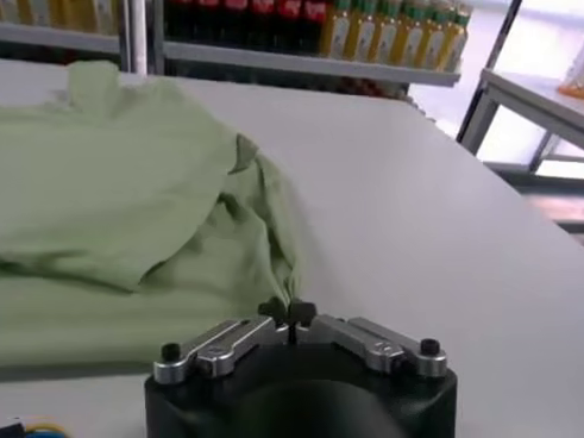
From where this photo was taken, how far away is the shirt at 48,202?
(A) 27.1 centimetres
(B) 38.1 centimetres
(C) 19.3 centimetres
(A)
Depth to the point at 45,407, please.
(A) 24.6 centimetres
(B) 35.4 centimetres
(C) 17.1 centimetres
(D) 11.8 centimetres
(C)
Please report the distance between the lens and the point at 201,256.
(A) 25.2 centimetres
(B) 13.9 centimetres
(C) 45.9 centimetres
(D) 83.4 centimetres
(A)
